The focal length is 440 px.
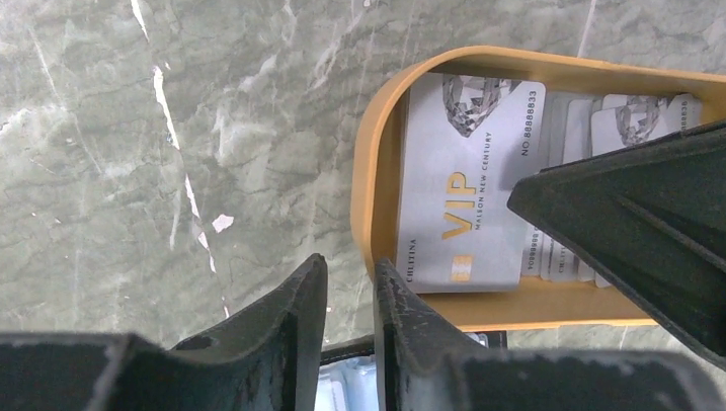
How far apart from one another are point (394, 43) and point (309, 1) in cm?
3.7

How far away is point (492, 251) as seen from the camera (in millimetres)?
177

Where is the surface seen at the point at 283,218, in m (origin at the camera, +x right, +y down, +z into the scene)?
(-0.034, 0.005, 0.185)

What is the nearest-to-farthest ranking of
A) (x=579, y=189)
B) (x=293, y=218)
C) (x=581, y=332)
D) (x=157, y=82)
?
(x=579, y=189) < (x=157, y=82) < (x=293, y=218) < (x=581, y=332)

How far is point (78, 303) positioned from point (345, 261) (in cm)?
11.0

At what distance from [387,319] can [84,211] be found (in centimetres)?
13.9

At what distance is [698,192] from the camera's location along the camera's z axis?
12.0cm

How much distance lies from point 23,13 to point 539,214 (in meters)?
0.192

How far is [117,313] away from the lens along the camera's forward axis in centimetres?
18.0

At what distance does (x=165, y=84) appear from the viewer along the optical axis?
0.542 ft

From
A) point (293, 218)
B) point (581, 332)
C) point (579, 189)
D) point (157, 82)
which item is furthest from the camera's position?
point (581, 332)

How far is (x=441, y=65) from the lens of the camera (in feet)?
0.517

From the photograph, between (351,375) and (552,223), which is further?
(351,375)

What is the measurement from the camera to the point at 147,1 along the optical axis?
15.8cm

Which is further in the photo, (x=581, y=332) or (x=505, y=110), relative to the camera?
(x=581, y=332)

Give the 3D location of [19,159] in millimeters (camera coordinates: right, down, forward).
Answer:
(-126, -17, 161)

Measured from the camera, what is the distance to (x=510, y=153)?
0.170m

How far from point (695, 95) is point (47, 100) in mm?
260

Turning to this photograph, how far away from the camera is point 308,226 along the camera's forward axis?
7.39 inches

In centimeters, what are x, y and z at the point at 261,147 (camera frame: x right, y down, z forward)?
(-4.1, -2.3, 17.7)

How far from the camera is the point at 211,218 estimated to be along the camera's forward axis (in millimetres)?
179

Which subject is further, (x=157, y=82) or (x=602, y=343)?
(x=602, y=343)

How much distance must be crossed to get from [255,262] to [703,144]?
0.160 meters
